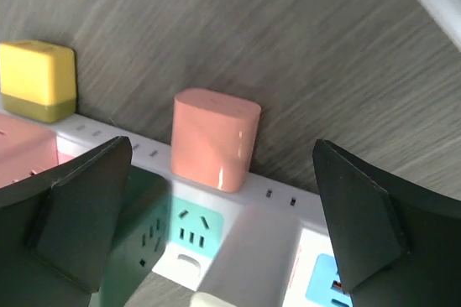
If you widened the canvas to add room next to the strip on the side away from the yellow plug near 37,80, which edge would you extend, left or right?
Right.

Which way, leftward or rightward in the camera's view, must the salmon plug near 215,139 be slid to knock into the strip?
Rightward.

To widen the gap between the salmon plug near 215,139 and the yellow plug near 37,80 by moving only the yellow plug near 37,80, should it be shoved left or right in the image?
Left.

